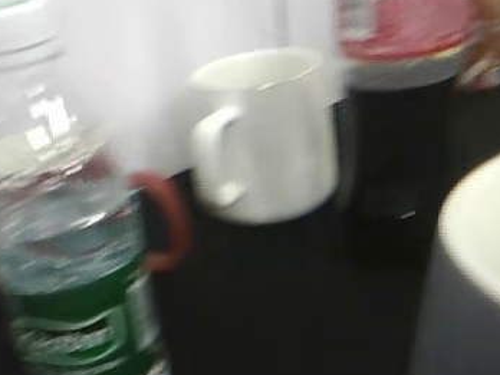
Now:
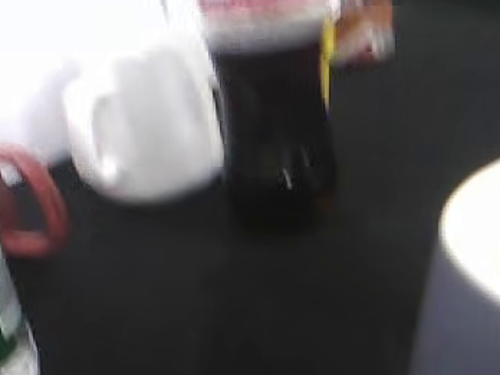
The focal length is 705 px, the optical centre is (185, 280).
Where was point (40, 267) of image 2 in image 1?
[164, 282]
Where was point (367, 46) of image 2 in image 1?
[483, 73]
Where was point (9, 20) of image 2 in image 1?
[140, 42]
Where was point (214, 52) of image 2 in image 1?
[349, 87]
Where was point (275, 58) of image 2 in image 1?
[408, 95]
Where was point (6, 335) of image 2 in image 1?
[140, 349]
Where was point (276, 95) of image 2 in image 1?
[405, 130]
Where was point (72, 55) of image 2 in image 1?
[195, 75]
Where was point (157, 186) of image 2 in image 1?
[273, 207]
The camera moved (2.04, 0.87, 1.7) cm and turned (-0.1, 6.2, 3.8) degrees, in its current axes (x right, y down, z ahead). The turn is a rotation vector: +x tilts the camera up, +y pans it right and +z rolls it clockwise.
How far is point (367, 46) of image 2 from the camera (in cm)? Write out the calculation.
Same point in image 1: (483, 73)
Lens distortion: small
Corrected for the turn = (483, 73) rotated by (0.1, -6.2, -3.8) degrees = (383, 63)
Disparity in y = 63 − 46 = 17 px
Pixels from centre = 63 − 280 = -217 px
Depth = (focal length × move down − pixels from centre × move ahead) ÷ disparity = (705 × 0.87 − (-217) × 1.7) ÷ 17 = (613.35 − (-368.9)) ÷ 17 = 982.25 ÷ 17 = 57.8 cm
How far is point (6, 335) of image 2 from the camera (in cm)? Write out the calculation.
Same point in image 1: (140, 349)
Lens distortion: small
Corrected for the turn = (140, 349) rotated by (0.1, -6.2, -3.8) degrees = (67, 354)
Disparity in x = 67 − 6 = 61 px
Pixels from centre = 67 − 185 = -118 px
Depth = (focal length × move right − pixels from centre × move ahead) ÷ disparity = (705 × 2.04 − (-118) × 1.7) ÷ 61 = (1438.2 − (-200.6)) ÷ 61 = 1638.8 ÷ 61 = 26.9 cm
